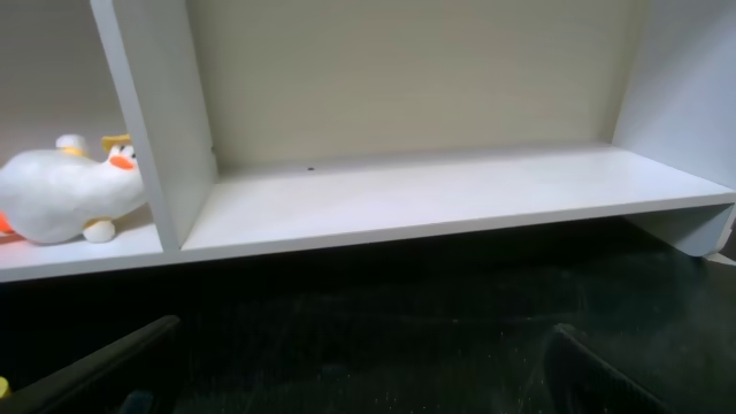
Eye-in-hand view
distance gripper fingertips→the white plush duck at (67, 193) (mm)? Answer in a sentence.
The distance from the fingertips to the white plush duck at (67, 193) is 297 mm.
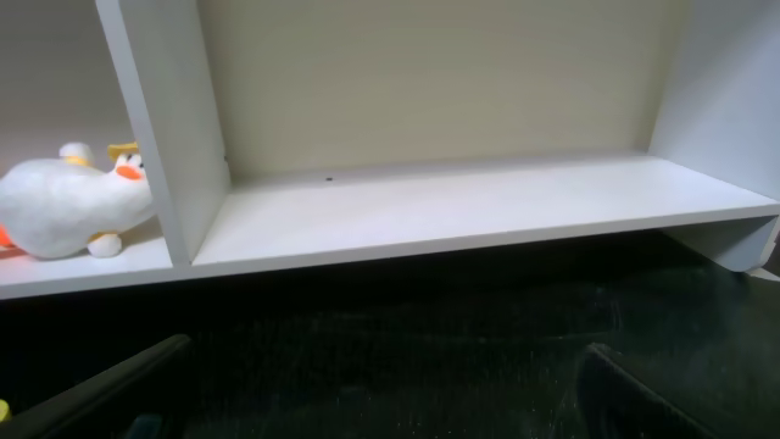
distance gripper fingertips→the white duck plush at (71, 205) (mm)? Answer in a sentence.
The distance from the fingertips to the white duck plush at (71, 205) is 297 mm.
